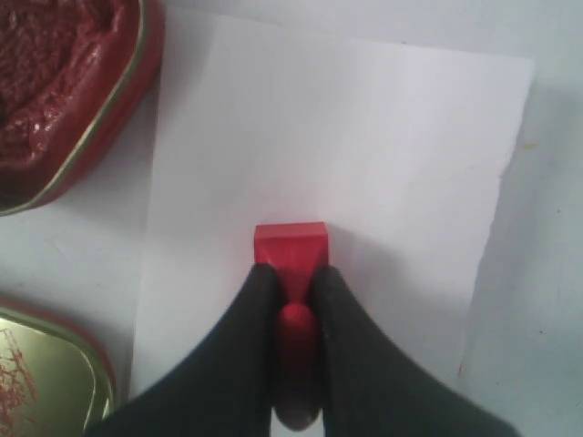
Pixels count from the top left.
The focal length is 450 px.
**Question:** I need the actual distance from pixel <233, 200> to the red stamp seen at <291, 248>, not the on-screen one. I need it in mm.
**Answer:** 24 mm.

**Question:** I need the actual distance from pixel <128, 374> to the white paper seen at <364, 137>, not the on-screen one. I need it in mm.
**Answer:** 101 mm.

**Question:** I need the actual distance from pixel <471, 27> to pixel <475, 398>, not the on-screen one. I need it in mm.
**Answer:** 112 mm.

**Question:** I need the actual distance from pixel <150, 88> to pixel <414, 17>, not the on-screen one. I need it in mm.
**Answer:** 74 mm.

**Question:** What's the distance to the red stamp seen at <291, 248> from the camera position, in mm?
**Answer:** 119 mm.

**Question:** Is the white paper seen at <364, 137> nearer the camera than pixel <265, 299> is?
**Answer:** No.

